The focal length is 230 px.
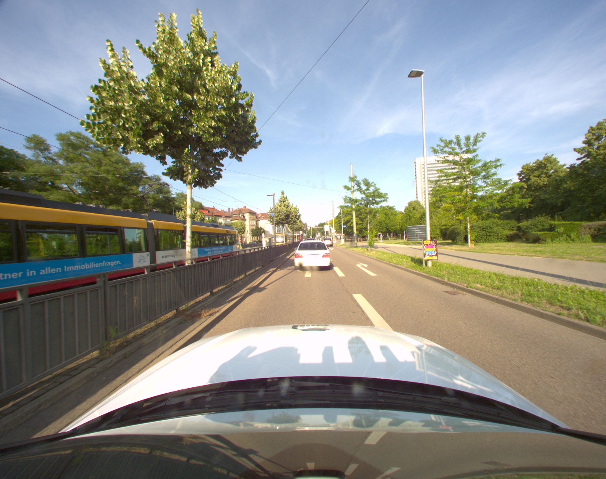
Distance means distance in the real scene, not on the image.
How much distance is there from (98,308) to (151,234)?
37.9 feet

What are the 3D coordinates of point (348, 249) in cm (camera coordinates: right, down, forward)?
(483, 135, 2658)

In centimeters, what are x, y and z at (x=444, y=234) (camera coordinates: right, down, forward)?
(2210, -65, 3652)

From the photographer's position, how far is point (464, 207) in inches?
754

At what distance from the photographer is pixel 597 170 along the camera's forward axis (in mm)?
26491

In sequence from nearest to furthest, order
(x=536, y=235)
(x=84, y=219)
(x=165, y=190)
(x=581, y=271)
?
1. (x=581, y=271)
2. (x=84, y=219)
3. (x=536, y=235)
4. (x=165, y=190)

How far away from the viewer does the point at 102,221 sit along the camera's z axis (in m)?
9.45

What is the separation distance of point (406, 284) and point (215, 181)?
688 cm

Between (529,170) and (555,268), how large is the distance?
2023 inches

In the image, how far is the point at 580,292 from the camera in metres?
4.89

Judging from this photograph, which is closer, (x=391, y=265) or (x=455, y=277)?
(x=455, y=277)

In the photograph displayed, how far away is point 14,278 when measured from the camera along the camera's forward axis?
6.56m

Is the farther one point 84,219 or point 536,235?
point 536,235

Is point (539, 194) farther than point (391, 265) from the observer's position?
Yes

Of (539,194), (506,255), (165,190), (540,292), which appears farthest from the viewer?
(539,194)

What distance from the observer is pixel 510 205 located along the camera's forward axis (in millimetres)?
15874

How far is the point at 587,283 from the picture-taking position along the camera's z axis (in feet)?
18.3

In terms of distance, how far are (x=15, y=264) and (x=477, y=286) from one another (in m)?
13.2

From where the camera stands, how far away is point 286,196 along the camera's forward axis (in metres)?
25.7

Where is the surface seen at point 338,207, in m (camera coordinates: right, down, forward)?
(3.02, -2.90, 22.02)

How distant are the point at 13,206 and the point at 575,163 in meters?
49.7

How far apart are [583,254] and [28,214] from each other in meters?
21.1

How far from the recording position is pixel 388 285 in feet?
24.3
